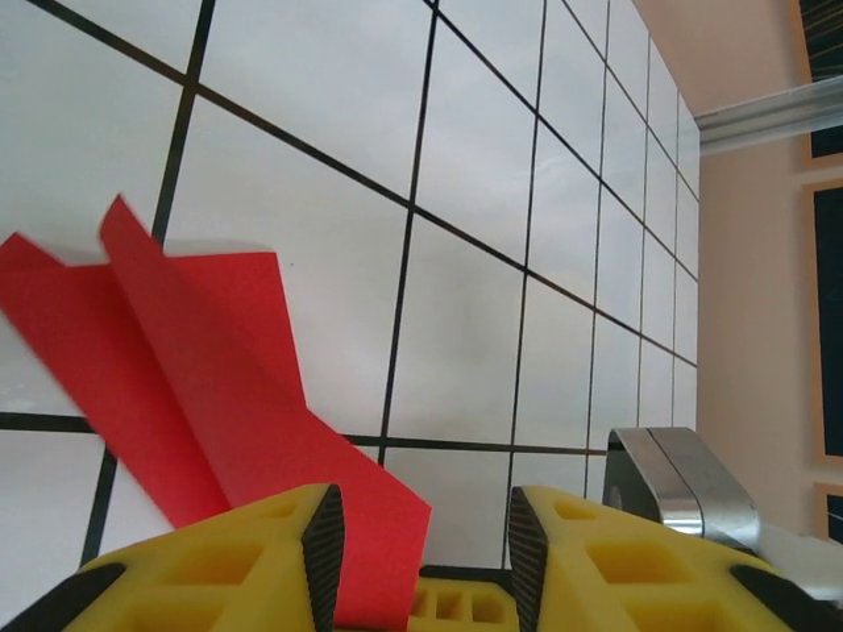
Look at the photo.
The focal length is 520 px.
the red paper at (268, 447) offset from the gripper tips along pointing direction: 2 inches
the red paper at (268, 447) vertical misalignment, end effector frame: Down 1 inch
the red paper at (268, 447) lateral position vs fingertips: Left 2 inches
